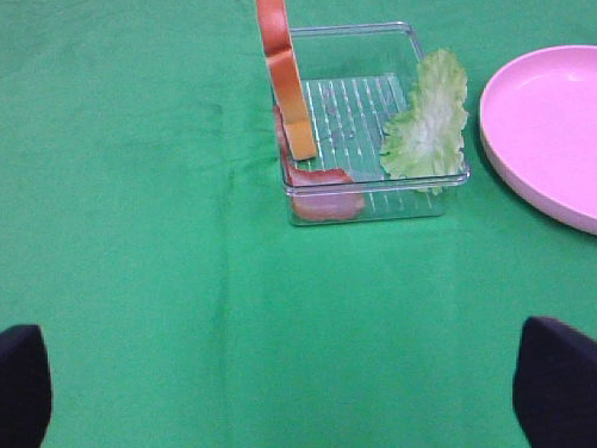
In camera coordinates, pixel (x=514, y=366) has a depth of 38 cm.
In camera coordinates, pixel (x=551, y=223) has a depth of 45 cm.
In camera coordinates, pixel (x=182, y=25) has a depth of 61 cm.
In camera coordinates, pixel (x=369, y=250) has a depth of 44 cm.
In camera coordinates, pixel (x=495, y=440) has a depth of 35 cm.
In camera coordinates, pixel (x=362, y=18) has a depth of 62 cm.
